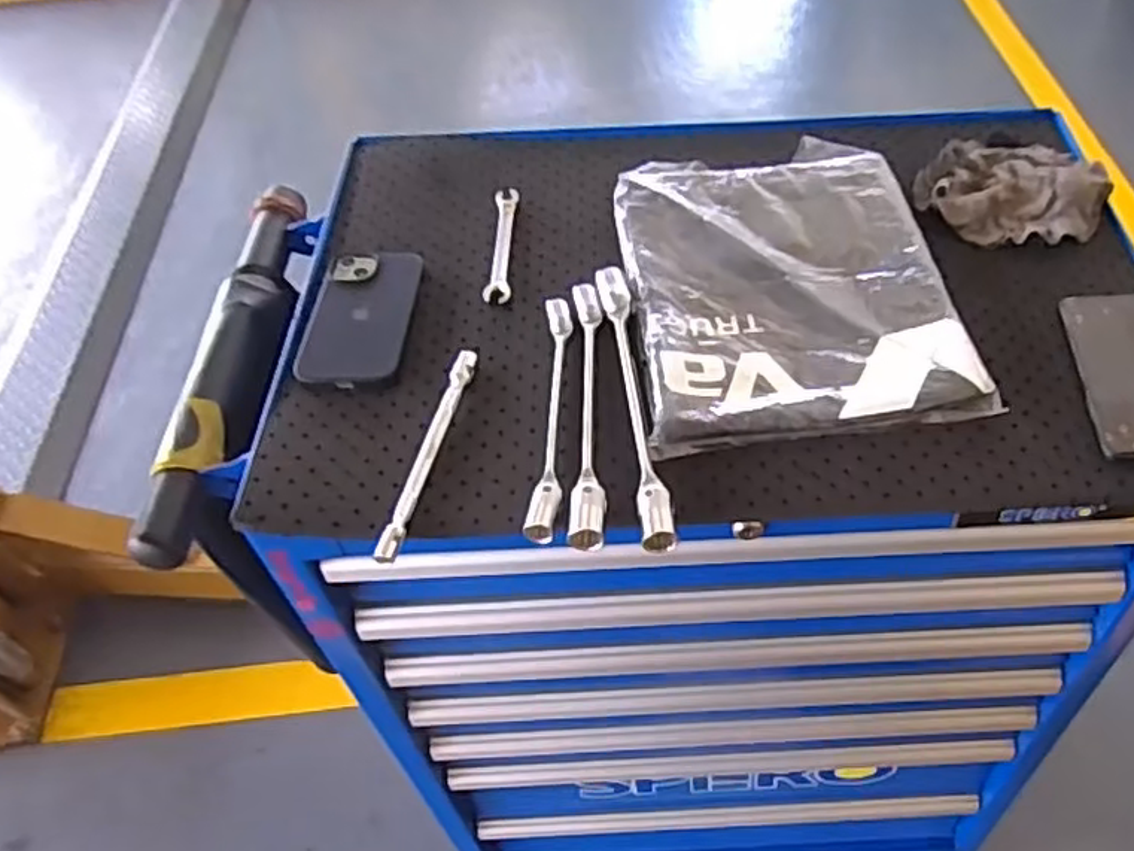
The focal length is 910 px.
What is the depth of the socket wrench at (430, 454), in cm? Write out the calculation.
Edge pixels: (471, 350), (380, 563)
Physical size across the line of sight ≈ 15.9 cm
Size in the image = √((471 - 380)² + (563 - 350)²) = 232 px
Distance = focal length × physical size / size in the image = 910 × 15.9 / 232 = 62.4 cm
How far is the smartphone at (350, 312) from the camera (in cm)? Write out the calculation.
Edge pixels: (381, 253), (347, 389)
Physical size across the line of sight ≈ 10.8 cm
Size in the image = √((381 - 347)² + (389 - 253)²) = 140 px
Distance = focal length × physical size / size in the image = 910 × 10.8 / 140 = 70.2 cm
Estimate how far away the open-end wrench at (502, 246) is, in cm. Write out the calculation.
Edge pixels: (505, 188), (496, 305)
Physical size across the line of sight ≈ 9.9 cm
Size in the image = √((505 - 496)² + (305 - 188)²) = 117 px
Distance = focal length × physical size / size in the image = 910 × 9.9 / 117 = 77.0 cm
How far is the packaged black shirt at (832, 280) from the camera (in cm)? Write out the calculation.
Edge pixels: (649, 447), (1000, 393)
Physical size across the line of sight ≈ 27.9 cm
Size in the image = √((1000 - 649)² + (447 - 393)²) = 355 px
Distance = focal length × physical size / size in the image = 910 × 27.9 / 355 = 71.5 cm
